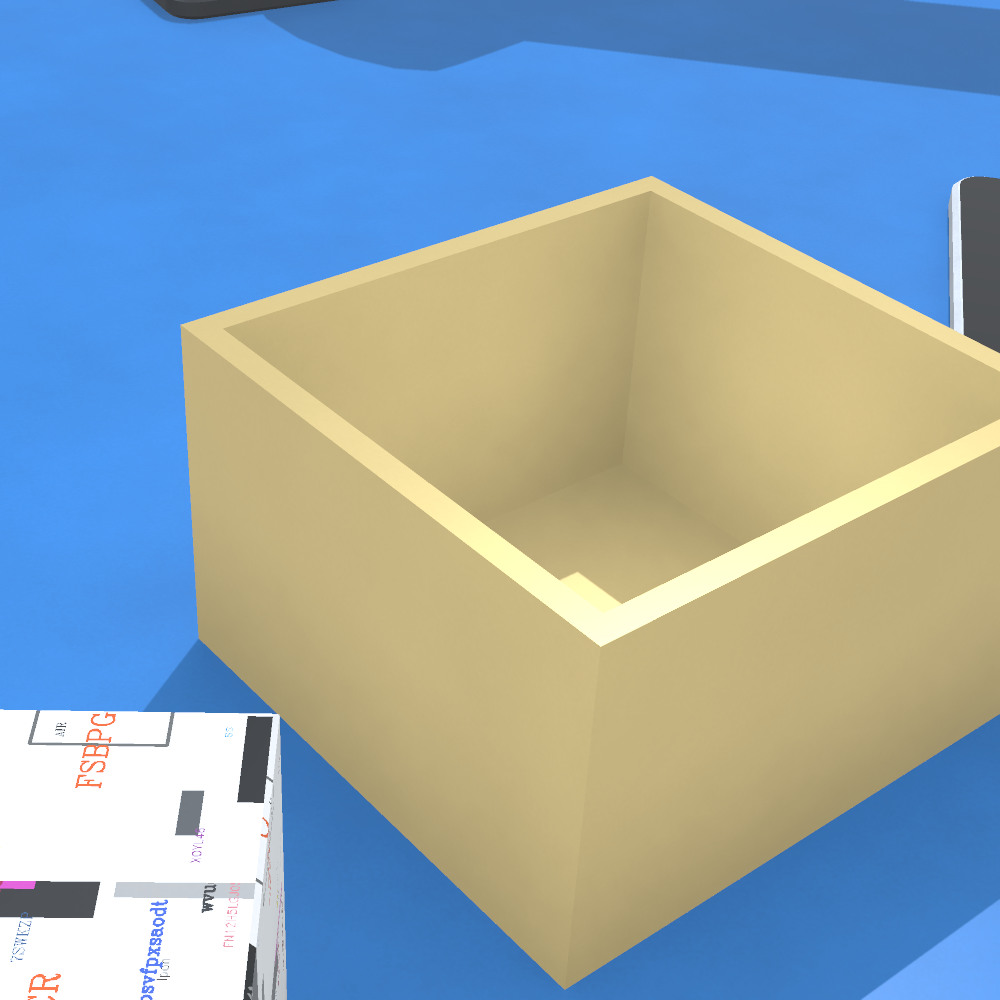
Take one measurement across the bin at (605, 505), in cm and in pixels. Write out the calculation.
Physical size ≈ 12.7 cm
Edges: (439, 243), (812, 832)
Apparent size = √((812 - 439)² + (832 - 243)²) = 697 px
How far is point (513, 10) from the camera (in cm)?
64.9
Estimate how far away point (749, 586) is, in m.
0.258
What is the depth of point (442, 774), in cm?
28.8
